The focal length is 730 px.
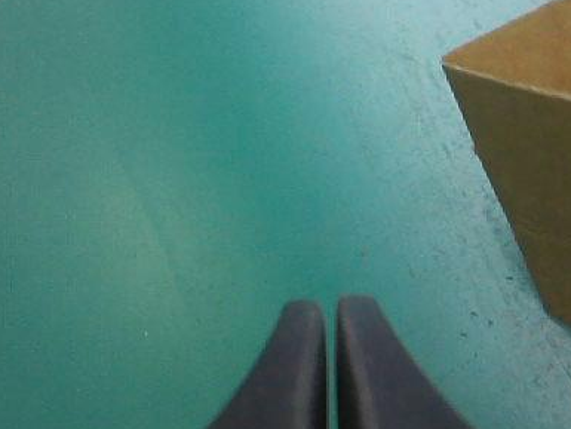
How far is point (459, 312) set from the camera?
0.427 m

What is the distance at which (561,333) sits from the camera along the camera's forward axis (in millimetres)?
405

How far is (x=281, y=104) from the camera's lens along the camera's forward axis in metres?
0.510

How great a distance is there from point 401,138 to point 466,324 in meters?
0.125

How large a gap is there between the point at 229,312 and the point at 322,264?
0.068 metres

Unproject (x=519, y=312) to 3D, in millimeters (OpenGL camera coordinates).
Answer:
(133, -55, -415)

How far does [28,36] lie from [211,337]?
1.025ft

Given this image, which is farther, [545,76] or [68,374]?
[68,374]

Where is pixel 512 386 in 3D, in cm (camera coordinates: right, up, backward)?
(12.4, -9.4, -40.6)

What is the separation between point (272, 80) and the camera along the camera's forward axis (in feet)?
1.701

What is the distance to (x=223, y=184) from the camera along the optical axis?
0.507m

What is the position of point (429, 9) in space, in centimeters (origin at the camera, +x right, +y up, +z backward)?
(9.9, 14.1, -49.1)

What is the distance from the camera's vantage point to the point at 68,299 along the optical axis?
52.3 cm

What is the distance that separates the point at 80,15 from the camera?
0.601 m

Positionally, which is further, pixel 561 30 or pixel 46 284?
pixel 46 284

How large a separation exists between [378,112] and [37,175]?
265mm

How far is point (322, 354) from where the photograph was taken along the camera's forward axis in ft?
0.338

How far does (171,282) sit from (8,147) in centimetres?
19.1

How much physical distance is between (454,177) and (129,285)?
229 millimetres

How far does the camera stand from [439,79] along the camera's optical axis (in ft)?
1.555
